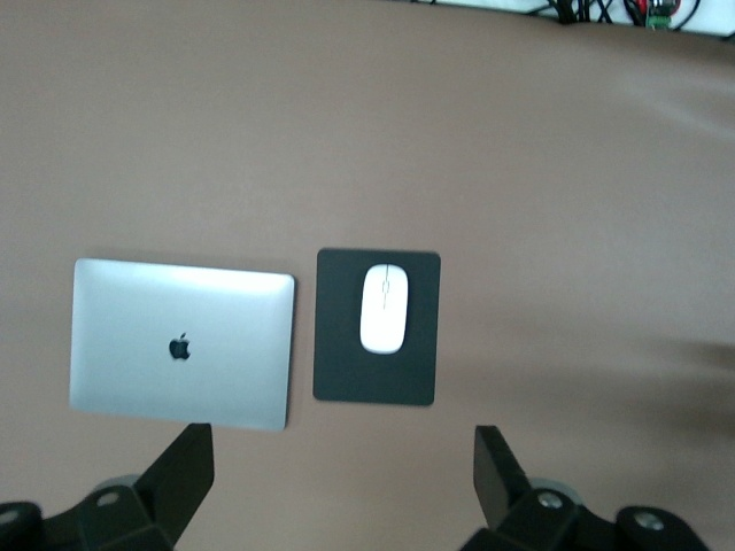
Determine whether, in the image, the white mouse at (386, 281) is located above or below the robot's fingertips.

Above

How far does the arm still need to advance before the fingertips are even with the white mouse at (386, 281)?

About 42.6 cm

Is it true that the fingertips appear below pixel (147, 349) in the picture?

Yes

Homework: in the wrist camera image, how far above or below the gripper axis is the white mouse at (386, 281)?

2.3 cm up

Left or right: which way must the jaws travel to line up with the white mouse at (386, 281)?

Right

